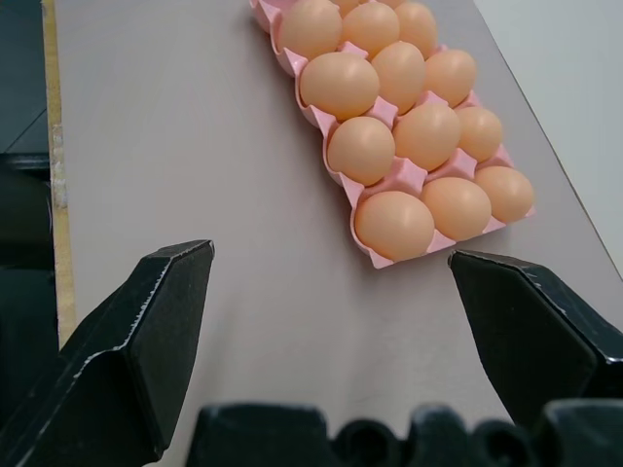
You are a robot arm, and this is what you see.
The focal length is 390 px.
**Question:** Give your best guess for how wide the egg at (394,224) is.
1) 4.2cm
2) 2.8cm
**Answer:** 1) 4.2cm

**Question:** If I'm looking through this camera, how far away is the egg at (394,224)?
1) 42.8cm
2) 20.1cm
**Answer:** 2) 20.1cm

